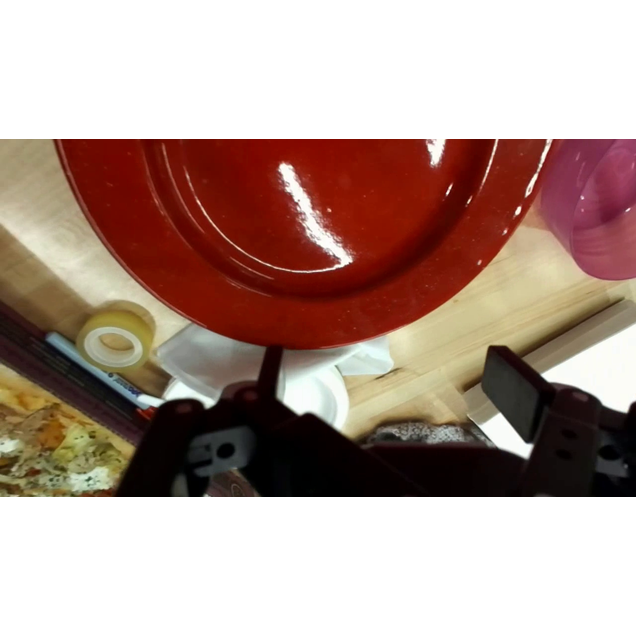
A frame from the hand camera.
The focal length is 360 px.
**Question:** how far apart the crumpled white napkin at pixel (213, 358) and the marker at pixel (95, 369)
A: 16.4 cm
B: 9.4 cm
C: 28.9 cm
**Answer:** B: 9.4 cm

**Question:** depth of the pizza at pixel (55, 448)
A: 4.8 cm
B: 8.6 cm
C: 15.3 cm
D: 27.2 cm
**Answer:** D: 27.2 cm

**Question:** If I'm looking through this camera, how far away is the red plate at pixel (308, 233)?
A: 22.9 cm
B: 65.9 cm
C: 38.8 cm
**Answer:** A: 22.9 cm

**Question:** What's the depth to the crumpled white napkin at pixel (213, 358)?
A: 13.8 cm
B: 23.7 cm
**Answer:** B: 23.7 cm

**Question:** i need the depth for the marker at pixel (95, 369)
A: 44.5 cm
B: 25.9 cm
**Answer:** B: 25.9 cm

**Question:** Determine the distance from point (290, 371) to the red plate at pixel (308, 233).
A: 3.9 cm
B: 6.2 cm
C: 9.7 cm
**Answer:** C: 9.7 cm

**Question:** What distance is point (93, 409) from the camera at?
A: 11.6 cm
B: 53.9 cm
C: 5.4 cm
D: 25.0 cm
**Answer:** D: 25.0 cm

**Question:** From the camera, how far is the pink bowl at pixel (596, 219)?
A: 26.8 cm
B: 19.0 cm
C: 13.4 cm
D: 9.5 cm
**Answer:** A: 26.8 cm

